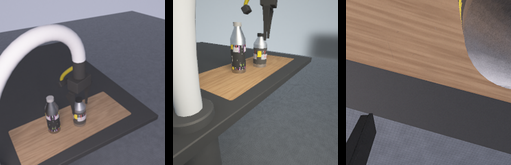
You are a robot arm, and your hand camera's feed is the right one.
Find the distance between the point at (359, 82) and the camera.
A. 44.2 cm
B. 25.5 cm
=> B
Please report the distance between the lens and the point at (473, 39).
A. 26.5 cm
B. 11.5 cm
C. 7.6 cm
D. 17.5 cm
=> B
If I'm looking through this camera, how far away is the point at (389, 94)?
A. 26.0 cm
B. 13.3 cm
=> A
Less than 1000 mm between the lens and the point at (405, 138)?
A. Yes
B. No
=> B
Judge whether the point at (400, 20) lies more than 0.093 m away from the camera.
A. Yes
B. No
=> A
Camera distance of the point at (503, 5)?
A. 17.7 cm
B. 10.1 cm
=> B
